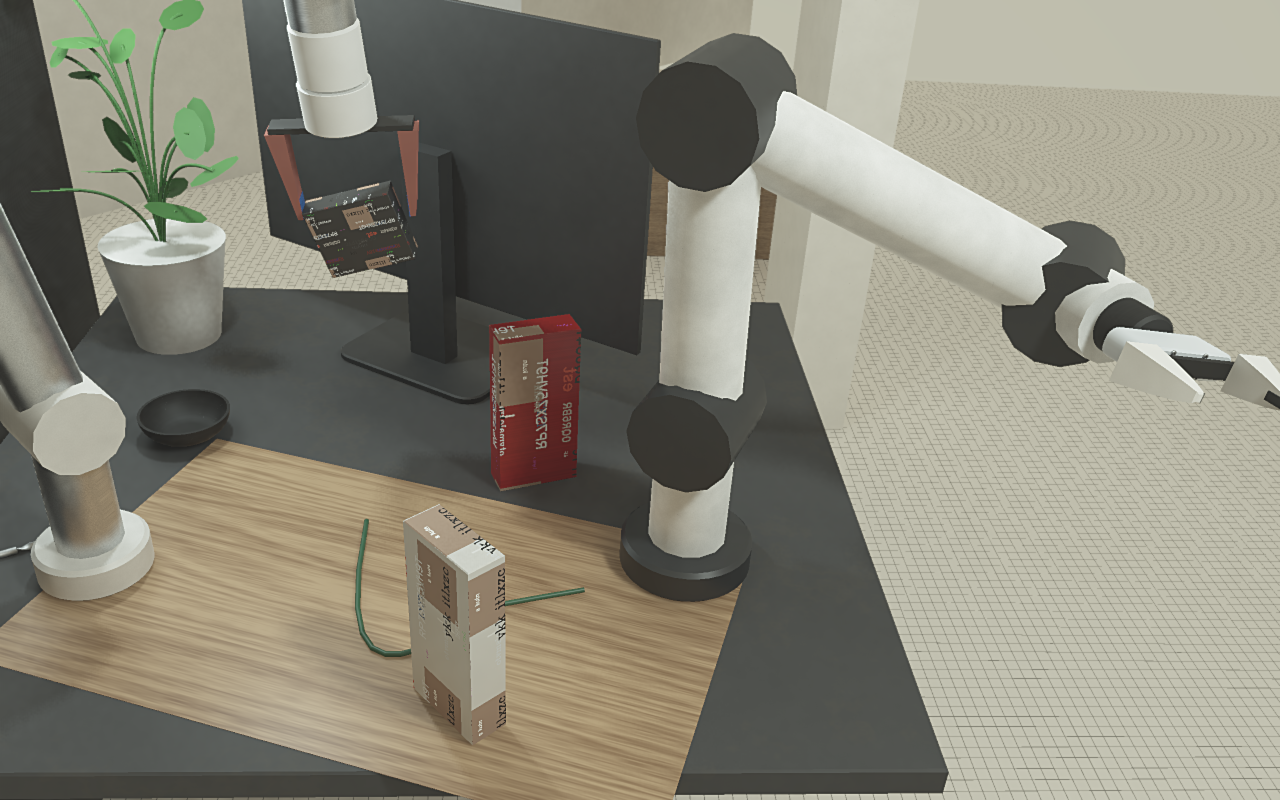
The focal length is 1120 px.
1. Which is the more faraway one, pixel (478, 317) or the monitor @ (488, 174)?
(a) pixel (478, 317)
(b) the monitor @ (488, 174)
a
2. Range to the box @ (360, 229)?
(a) 1.1 meters
(b) 0.6 meters
a
3. what is distance of pixel (538, 225) to the camera
(a) 5.8 meters
(b) 1.3 meters
(c) 2.7 meters
b
4. What depth would a depth sensor at the camera report for pixel (1074, 160)?
(a) 14.4 meters
(b) 8.1 meters
(c) 4.5 meters
(d) 25.9 meters
c
5. Say the depth of pixel (490, 728).
(a) 0.9 meters
(b) 0.6 meters
(c) 0.3 meters
(d) 1.5 meters
a
6. Which has the larger distance to the camera, pixel (171, 601) or pixel (188, 43)?
(a) pixel (188, 43)
(b) pixel (171, 601)
a
